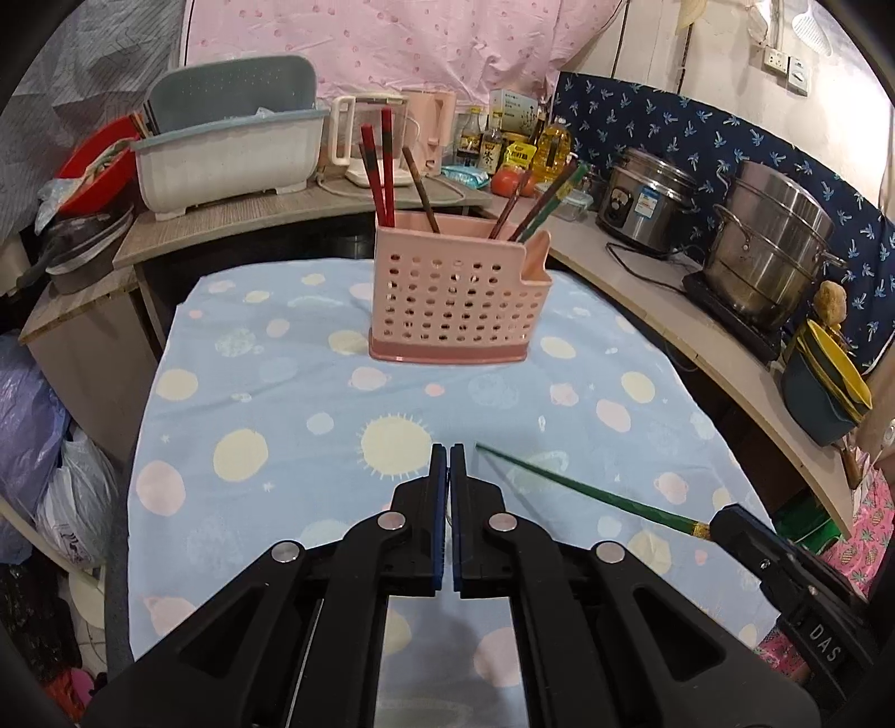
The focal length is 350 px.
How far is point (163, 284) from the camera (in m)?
0.51
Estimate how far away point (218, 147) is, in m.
0.43
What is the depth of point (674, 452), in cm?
33.2
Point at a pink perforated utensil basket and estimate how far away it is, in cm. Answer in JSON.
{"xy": [455, 297], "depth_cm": 33.2}
